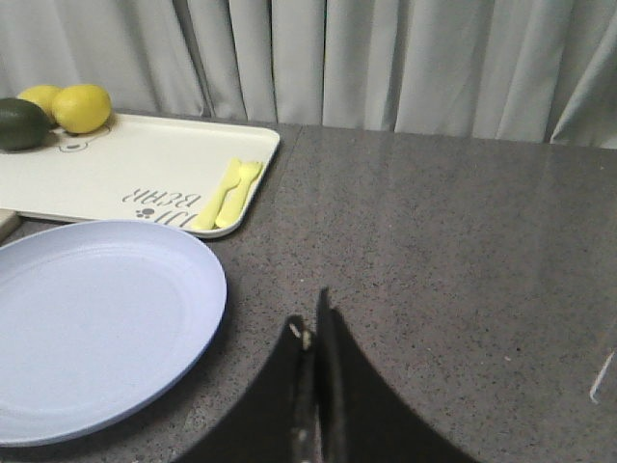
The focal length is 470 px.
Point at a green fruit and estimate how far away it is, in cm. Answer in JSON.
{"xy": [24, 122], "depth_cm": 60.3}
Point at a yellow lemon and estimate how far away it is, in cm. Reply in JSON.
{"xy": [82, 106], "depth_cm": 64.8}
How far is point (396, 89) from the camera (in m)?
0.702
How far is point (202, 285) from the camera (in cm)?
40.8
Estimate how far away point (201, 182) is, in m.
0.575
